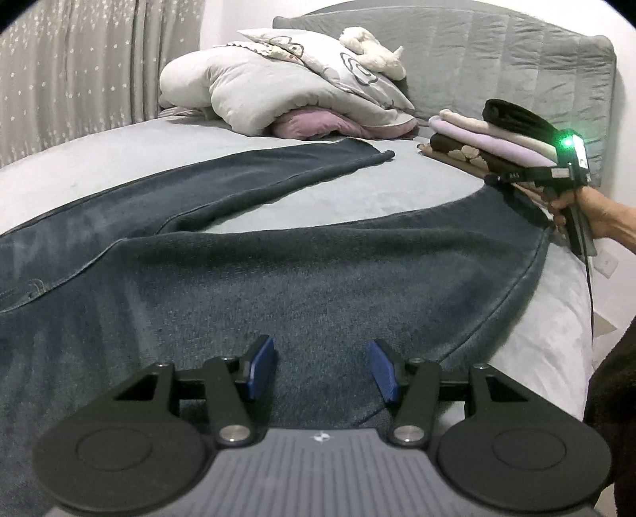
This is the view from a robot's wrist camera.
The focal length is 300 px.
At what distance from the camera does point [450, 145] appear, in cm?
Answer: 62.3 cm
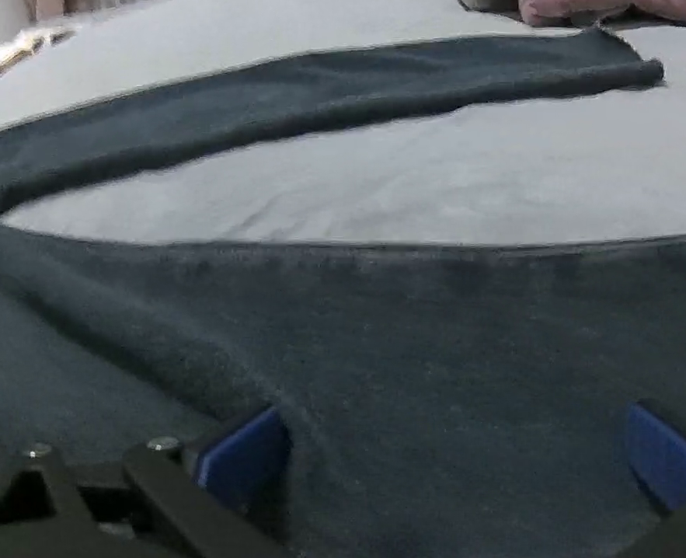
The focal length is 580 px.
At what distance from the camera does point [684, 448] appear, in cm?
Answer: 8.9 cm
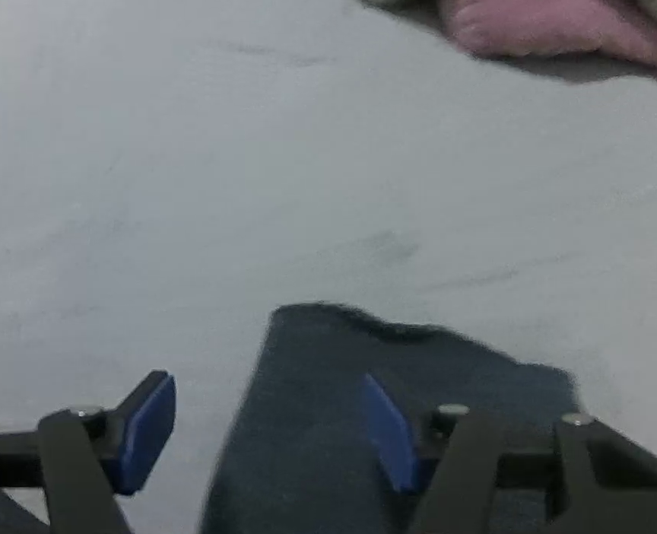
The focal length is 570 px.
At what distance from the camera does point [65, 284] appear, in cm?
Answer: 27.9 cm
